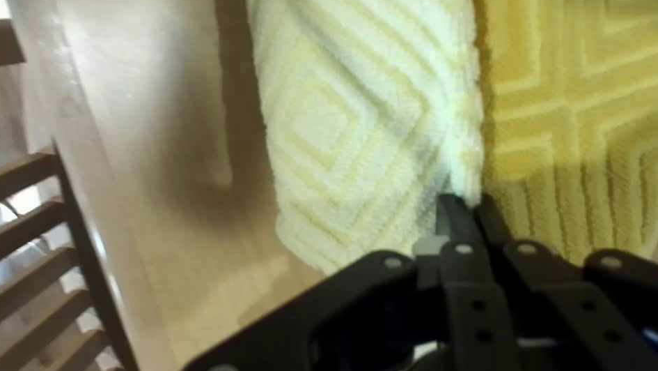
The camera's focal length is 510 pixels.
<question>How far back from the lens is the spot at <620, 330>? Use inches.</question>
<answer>about 3.4 in</answer>
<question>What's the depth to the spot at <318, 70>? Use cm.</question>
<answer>about 17.0 cm</answer>
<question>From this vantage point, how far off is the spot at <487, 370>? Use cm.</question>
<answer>about 7.7 cm</answer>
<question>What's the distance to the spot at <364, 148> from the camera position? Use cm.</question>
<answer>about 16.9 cm</answer>
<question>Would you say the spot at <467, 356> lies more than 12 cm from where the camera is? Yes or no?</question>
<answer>no</answer>
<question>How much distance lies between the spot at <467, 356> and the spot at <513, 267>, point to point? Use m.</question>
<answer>about 0.044 m</answer>
